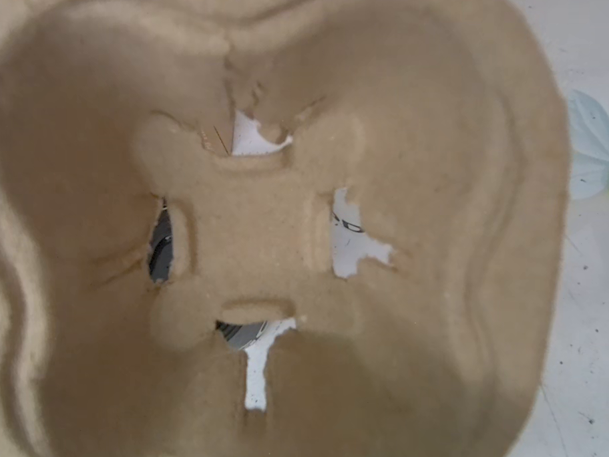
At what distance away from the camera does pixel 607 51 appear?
379 mm

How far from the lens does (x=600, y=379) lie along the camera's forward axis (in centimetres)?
30.6

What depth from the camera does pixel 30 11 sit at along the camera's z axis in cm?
6.4

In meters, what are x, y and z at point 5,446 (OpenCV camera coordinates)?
(-0.055, 0.037, 0.075)

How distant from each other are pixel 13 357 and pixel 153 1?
0.061 meters

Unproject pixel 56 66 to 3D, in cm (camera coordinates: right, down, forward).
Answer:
(-4.1, -2.5, 7.1)

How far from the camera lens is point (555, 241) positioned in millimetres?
82

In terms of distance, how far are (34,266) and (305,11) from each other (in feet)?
0.200

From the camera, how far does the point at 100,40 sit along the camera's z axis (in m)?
0.071

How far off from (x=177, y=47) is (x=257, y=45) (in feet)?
0.042

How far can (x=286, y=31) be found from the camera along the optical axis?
7.3 cm

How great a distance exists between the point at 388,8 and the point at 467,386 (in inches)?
2.57

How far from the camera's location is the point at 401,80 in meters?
0.088

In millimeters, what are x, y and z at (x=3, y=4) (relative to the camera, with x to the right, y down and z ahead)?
(-44, -31, 63)

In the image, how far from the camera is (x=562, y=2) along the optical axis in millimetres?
398

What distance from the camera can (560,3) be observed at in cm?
39.8
